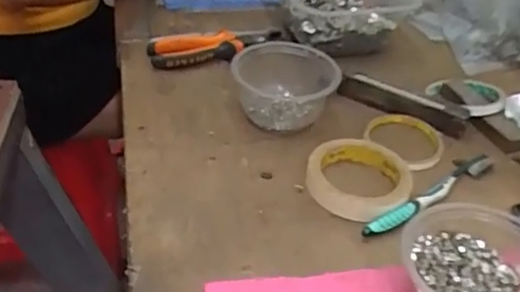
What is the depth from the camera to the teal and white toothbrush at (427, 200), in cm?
55.2
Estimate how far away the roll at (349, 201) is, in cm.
56.1
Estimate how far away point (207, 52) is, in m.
0.731
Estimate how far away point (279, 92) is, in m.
0.620
